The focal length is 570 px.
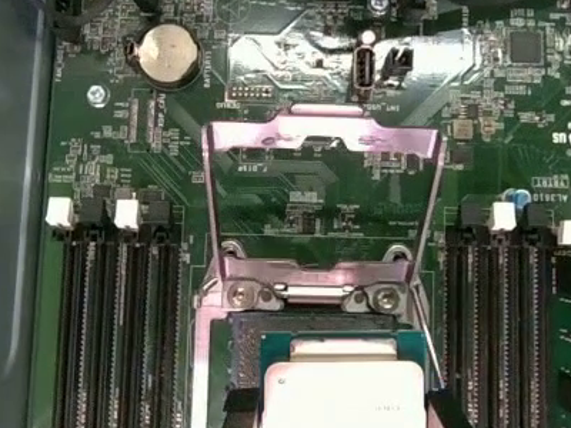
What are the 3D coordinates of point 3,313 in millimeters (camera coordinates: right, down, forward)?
(-85, 30, 176)

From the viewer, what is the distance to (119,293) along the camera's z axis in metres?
0.186

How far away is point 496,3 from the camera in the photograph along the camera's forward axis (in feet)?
0.597

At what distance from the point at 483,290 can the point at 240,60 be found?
0.111m

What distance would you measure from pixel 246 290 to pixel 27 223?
73 mm

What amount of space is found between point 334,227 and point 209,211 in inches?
1.64

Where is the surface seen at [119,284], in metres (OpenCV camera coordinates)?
(-0.053, 0.022, 0.186)

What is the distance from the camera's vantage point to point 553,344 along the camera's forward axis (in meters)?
0.177

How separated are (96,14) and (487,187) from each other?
0.139 m

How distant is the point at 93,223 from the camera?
173 mm

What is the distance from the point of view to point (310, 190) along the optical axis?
7.45 inches

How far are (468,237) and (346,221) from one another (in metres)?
0.040

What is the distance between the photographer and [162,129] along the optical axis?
191mm

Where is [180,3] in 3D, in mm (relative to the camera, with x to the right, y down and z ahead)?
(-36, -73, 193)

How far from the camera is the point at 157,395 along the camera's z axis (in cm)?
18.5

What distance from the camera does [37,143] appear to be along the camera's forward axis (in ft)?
0.617

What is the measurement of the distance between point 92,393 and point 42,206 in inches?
2.46

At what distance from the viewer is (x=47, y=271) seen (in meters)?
0.187
